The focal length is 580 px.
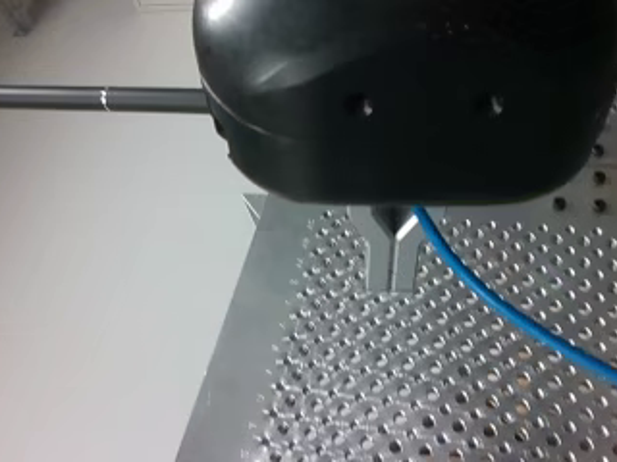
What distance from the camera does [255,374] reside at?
1.445 feet

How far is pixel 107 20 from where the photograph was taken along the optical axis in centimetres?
208.2

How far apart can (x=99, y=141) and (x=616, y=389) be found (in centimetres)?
157.0

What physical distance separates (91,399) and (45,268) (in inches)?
15.46

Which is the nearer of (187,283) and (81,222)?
(187,283)

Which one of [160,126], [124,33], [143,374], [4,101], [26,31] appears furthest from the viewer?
[26,31]

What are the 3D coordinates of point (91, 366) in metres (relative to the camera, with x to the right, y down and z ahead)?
(-0.447, 0.282, 1.241)

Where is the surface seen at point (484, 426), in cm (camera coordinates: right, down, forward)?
(11.8, 13.1, 38.1)

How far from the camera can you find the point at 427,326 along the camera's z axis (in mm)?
434

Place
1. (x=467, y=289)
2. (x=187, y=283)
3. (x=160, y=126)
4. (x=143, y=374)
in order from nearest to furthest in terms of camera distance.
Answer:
(x=467, y=289), (x=143, y=374), (x=187, y=283), (x=160, y=126)

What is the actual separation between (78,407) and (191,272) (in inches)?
13.95

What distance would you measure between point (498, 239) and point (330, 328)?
152 millimetres

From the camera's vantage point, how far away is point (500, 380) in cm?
39.7

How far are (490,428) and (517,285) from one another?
111 mm

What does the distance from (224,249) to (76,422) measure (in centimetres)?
46.3

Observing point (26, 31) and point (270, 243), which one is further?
point (26, 31)

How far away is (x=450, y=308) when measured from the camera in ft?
1.435

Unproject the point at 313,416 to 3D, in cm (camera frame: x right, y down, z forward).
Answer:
(0.3, 13.1, 41.1)

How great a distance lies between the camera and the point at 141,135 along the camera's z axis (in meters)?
1.668

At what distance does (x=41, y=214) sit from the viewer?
1555 mm

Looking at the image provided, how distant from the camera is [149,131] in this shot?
167.0 centimetres

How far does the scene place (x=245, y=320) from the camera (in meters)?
0.470

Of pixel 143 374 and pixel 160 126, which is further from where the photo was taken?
pixel 160 126
